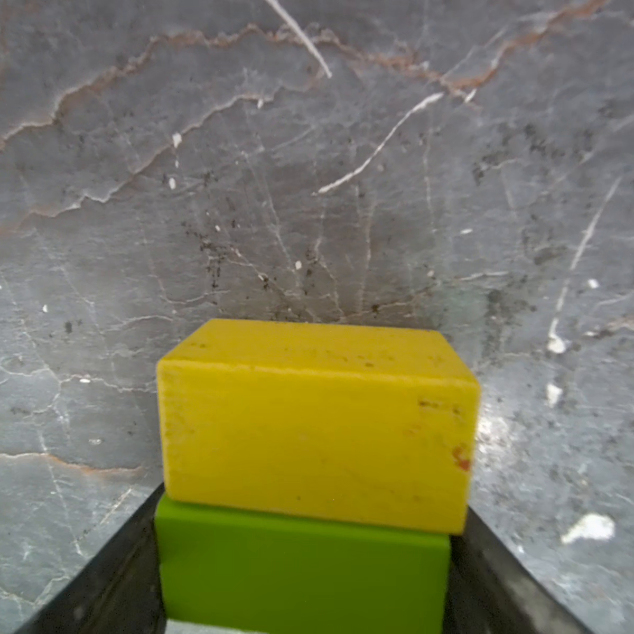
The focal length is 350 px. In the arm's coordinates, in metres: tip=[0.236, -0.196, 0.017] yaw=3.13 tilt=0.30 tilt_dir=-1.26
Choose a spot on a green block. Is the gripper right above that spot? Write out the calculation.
Green block: at (253, 571)
Spot straight below the gripper: (300, 503)
Error right in the picture ≈ -0.007 m
Error up in the picture ≈ 0.005 m, after correcting for the viewing angle (in raw pixels, the point is below the landing spot)
Picture right, in the arm's axes = (cos(yaw), sin(yaw)) = (cos(3.13), sin(3.13)) = (-1.000, 0.012)
Picture up, in the arm's axes = (-sin(yaw), cos(yaw)) = (-0.012, -1.000)
Move = error right · picture right + error up · picture up = -0.007 · (-1.000, 0.012) + 0.005 · (-0.012, -1.000) = (0.007, -0.005) m
Target = tip + move = (0.236, -0.196) + (0.007, -0.005) = (0.243, -0.201) m
Length of the move = √(0.007² + (-0.005)²) = 0.009 m
Lined up (within 0.02 m)? 0.009 < 0.02, so yes
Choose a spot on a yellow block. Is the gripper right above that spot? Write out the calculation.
Yellow block: at (316, 419)
Spot straight below the gripper: (300, 503)
Error right in the picture ≈ 0.006 m
Error up in the picture ≈ 0.036 m
Picture right, in the arm's axes = (cos(yaw), sin(yaw)) = (cos(3.13), sin(3.13)) = (-1.000, 0.012)
Picture up, in the arm's axes = (-sin(yaw), cos(yaw)) = (-0.012, -1.000)
Move = error right · picture right + error up · picture up = 0.006 · (-1.000, 0.012) + 0.036 · (-0.012, -1.000) = (-0.006, -0.036) m
Target = tip + move = (0.236, -0.196) + (-0.006, -0.036) = (0.230, -0.232) m
Length of the move = √((-0.006)² + (-0.036)²) = 0.036 m
Lined up (within 0.02 m)? 0.036 ≥ 0.02, so no
